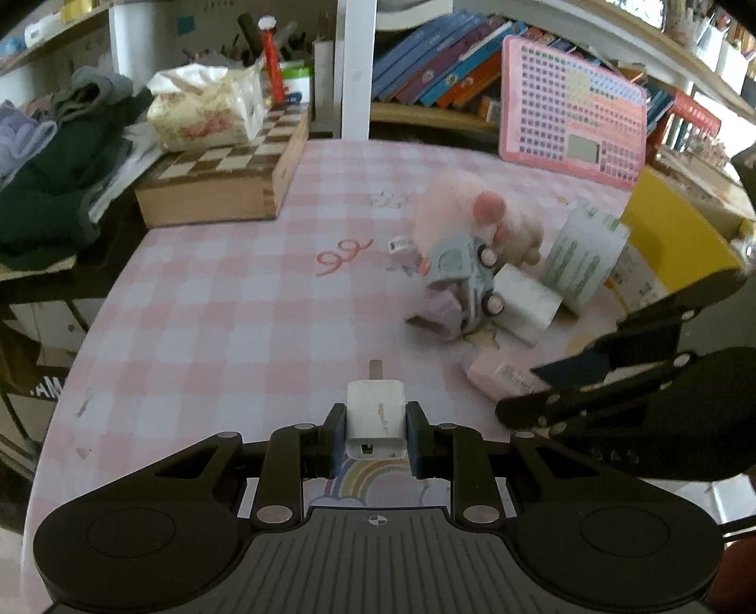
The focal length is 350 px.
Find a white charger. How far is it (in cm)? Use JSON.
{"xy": [376, 429], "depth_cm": 13.2}
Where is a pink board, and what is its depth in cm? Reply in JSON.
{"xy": [571, 116], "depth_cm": 44.0}
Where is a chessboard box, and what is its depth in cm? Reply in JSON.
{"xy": [240, 182], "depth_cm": 27.9}
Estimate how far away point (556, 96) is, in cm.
42.5
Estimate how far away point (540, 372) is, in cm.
19.1
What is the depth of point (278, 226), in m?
0.304
